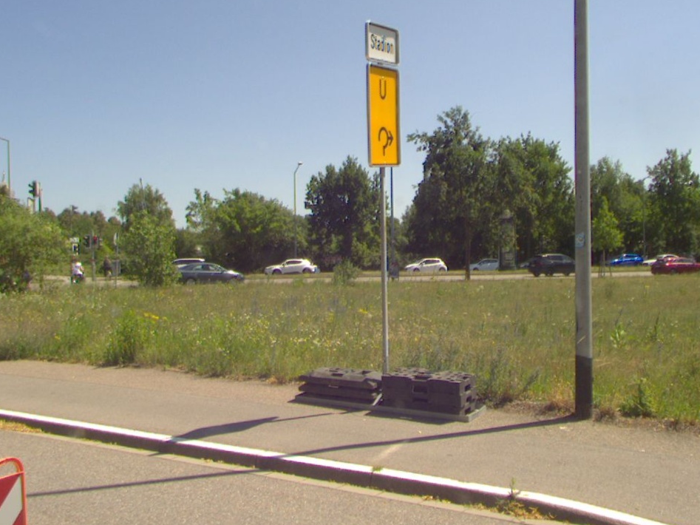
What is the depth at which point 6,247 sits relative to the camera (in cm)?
2660

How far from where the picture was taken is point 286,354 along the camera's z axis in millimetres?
8977

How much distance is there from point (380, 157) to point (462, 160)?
39.2 metres

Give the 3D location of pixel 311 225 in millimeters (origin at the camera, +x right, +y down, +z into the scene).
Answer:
(-3796, -3563, 71431)

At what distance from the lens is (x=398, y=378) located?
22.0 ft

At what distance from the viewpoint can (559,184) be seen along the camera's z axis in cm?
7303

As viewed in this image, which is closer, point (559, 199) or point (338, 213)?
point (338, 213)

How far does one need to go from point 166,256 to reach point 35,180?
1539 centimetres

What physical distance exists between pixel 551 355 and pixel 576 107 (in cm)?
448

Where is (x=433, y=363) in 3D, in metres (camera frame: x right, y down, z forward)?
(0.86, 1.01, 7.53)

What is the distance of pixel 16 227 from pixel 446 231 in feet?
172

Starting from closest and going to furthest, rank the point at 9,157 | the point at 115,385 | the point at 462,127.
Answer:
the point at 115,385 → the point at 462,127 → the point at 9,157

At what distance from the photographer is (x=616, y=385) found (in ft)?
22.9

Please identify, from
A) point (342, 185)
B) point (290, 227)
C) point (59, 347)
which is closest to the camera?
point (59, 347)

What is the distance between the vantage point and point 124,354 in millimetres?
9878

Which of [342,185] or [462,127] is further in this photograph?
[342,185]

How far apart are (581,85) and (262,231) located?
6262 centimetres

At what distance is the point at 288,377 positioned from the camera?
327 inches

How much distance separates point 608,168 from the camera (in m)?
79.1

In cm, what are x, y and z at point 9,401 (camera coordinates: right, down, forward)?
(-363, 142, 766)

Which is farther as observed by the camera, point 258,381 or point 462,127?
point 462,127

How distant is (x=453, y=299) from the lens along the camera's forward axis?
85.8 ft

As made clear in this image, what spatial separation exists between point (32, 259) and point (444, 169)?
26.6 m
